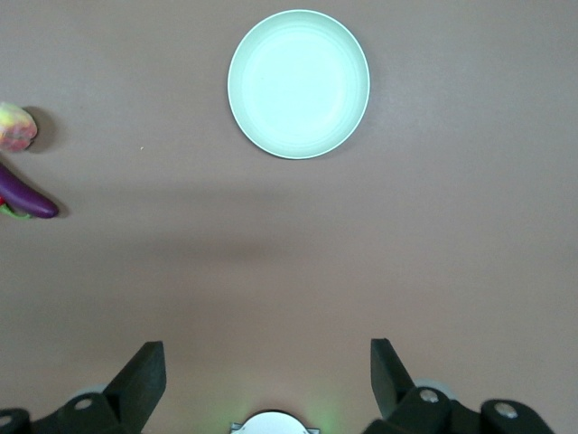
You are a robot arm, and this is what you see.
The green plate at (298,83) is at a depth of 0.572 m.
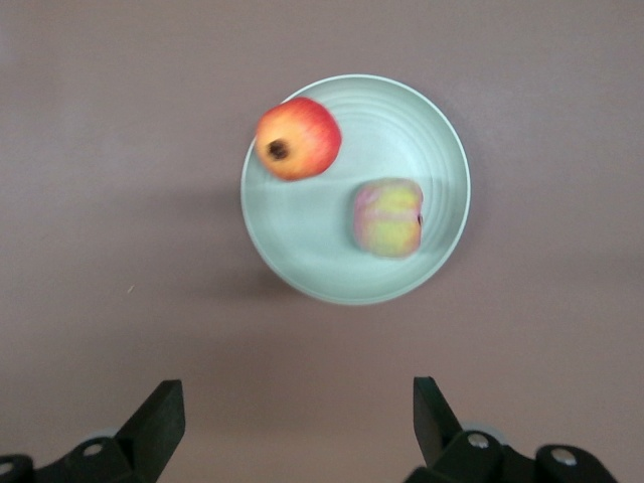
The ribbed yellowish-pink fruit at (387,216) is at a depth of 0.339 m.
